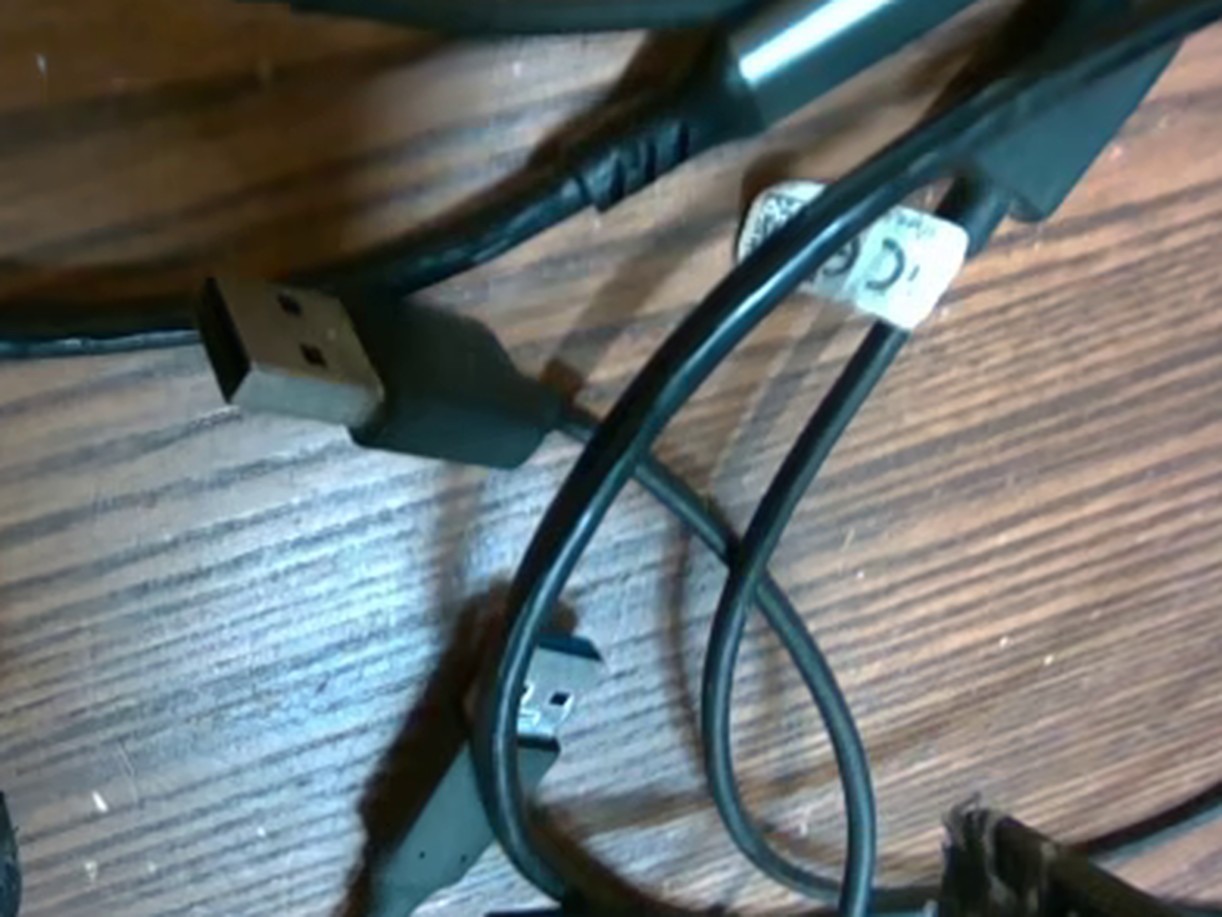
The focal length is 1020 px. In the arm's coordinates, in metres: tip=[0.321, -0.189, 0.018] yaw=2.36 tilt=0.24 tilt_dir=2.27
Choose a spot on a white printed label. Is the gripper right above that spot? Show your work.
White printed label: at (886, 276)
Going straight down, the gripper lands at: (429, 674)
Error right in the image ~ 0.044 m
Error up in the image ~ 0.048 m
Image right, in the arm's axes = (cos(yaw), sin(yaw)) = (cos(2.36), sin(2.36)) = (-0.710, 0.704)
Image up, in the arm's axes = (-sin(yaw), cos(yaw)) = (-0.704, -0.710)
Move = error right * image right + error up * image up = 0.044 * (-0.710, 0.704) + 0.048 * (-0.704, -0.710) = (-0.065, -0.003) m
New position = tip + move = (0.321, -0.189) + (-0.065, -0.003) = (0.256, -0.192) m
Length of the move = sqrt((-0.065)**2 + (-0.003)**2) = 0.065 m
Lined up (within 0.02 m)? 0.065 >= 0.02, so no
